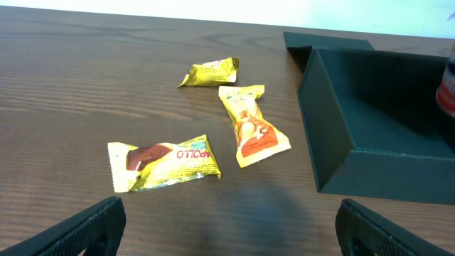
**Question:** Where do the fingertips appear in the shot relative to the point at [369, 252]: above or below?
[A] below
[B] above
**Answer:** B

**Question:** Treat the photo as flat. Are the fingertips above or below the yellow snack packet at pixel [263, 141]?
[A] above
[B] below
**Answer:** B

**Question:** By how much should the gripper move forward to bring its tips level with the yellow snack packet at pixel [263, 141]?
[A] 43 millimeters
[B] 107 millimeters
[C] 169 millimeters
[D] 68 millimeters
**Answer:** C

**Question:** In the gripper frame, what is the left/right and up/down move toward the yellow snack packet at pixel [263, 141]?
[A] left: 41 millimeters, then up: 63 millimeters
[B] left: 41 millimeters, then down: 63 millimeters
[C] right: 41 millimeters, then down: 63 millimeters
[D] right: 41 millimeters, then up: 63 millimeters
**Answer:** C

